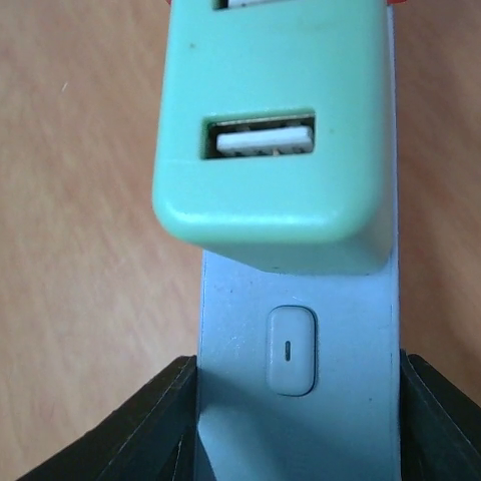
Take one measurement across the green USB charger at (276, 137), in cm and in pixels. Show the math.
Real span ≈ 2.5 cm
Opposite edges: (158, 137), (390, 137)
Span in pixels = 390 − 158 = 232 px
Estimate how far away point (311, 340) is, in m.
0.079
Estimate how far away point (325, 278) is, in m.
0.081
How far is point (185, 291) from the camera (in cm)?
11.9
